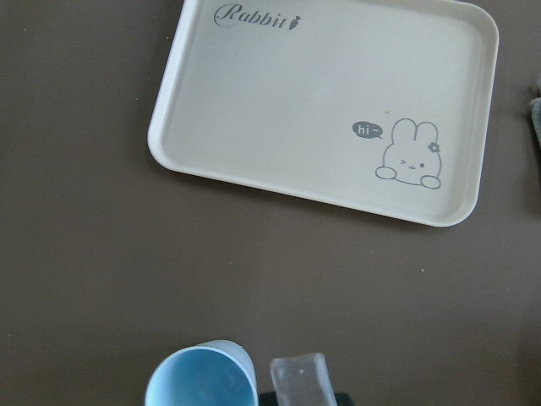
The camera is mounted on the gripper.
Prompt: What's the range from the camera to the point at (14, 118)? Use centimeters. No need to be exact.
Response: Roughly 39 centimeters from the viewpoint.

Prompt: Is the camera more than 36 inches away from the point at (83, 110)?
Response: no

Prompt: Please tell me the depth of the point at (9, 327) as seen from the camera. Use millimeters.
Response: 360 millimeters, roughly.

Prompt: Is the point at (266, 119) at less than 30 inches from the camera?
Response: yes

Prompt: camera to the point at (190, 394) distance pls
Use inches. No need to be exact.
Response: Depth: 13 inches.

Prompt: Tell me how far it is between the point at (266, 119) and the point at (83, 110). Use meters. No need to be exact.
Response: Around 0.19 meters.

